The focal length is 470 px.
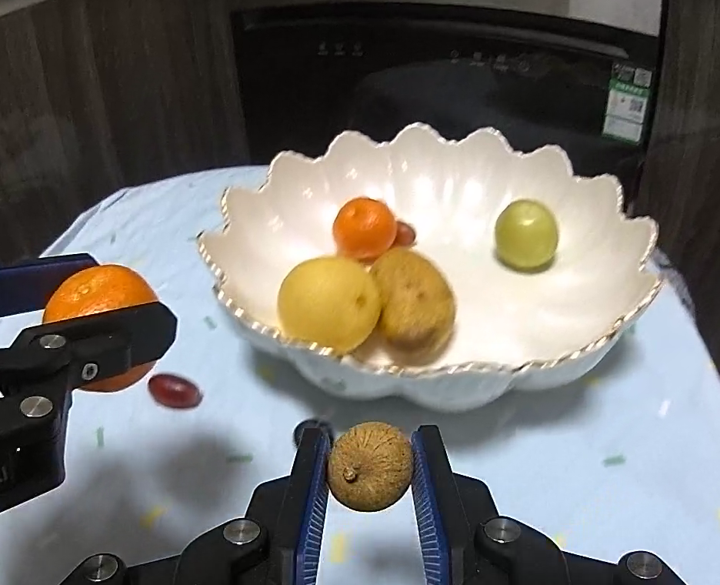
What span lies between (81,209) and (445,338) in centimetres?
55.5

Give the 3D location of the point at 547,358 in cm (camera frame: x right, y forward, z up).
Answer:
(10.4, 24.8, -3.6)

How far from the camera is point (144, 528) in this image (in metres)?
0.195

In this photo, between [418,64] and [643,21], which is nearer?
[643,21]

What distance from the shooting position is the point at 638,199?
0.470 meters

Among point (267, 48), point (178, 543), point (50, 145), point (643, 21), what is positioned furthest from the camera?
point (267, 48)

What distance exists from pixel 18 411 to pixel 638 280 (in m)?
0.277

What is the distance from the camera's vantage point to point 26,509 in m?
0.194

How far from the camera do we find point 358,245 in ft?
1.087

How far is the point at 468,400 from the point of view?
7.63 inches

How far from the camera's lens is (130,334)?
0.411ft

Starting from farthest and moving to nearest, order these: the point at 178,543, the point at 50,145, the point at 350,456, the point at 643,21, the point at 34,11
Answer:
the point at 50,145, the point at 34,11, the point at 643,21, the point at 178,543, the point at 350,456

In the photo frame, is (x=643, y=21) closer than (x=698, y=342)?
No

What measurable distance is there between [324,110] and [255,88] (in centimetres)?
13.3

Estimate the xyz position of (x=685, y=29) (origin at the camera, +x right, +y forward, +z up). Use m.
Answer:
(0.320, 0.334, 0.267)

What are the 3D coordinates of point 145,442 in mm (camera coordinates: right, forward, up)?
(-120, 236, -82)

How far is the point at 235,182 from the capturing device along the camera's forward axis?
488 millimetres

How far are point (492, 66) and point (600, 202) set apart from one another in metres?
0.259

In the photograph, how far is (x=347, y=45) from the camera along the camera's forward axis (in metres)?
0.559

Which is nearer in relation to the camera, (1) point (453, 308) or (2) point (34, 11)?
(1) point (453, 308)

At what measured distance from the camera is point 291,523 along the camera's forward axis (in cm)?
7.6

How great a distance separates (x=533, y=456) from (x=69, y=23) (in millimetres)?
670

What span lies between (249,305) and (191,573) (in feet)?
0.685
